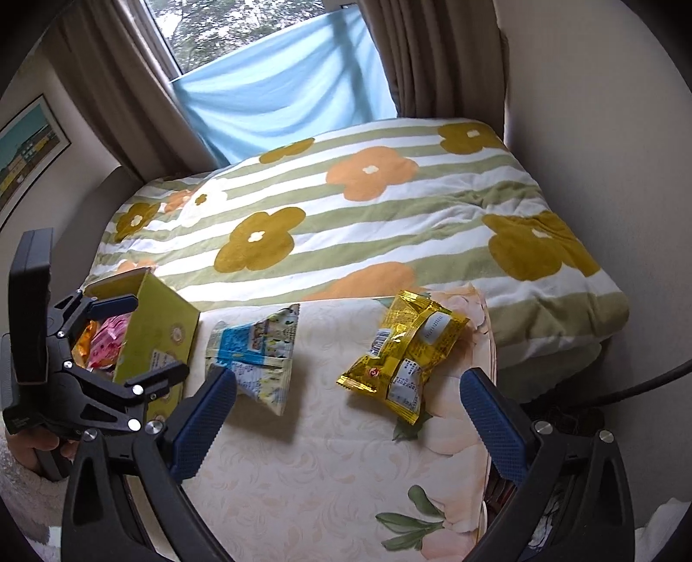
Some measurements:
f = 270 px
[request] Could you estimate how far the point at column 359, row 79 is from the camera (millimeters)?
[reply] About 967 mm
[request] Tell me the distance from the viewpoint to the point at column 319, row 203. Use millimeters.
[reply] About 744 mm
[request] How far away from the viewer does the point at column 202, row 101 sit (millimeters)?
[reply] About 1000 mm
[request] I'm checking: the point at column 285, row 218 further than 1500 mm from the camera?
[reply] No
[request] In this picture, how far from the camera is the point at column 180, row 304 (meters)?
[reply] About 0.327 m
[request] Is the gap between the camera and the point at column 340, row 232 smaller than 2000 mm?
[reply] Yes
